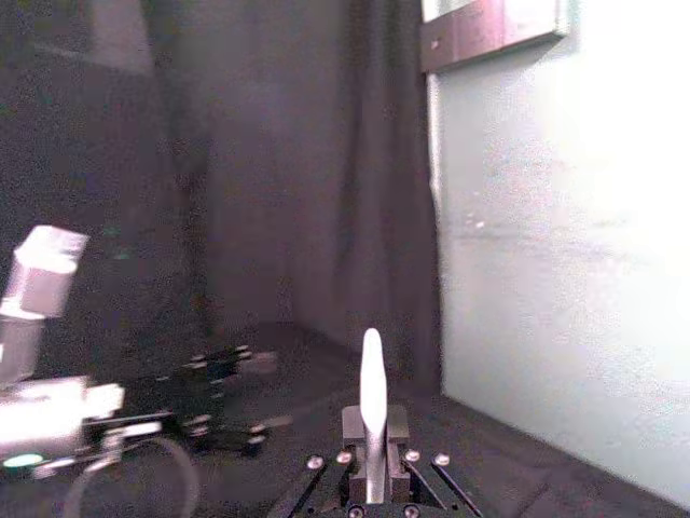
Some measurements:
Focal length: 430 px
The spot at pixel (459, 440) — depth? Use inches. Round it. About 18 inches from the camera.
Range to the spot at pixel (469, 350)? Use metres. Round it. I'd estimate 0.89 metres.
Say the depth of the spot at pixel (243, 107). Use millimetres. About 768 millimetres from the camera.
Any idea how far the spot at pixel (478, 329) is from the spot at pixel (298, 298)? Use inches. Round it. It comes to 15 inches.
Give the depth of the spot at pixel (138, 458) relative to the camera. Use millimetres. The depth is 460 millimetres.
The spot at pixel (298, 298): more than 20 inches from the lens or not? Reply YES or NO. YES
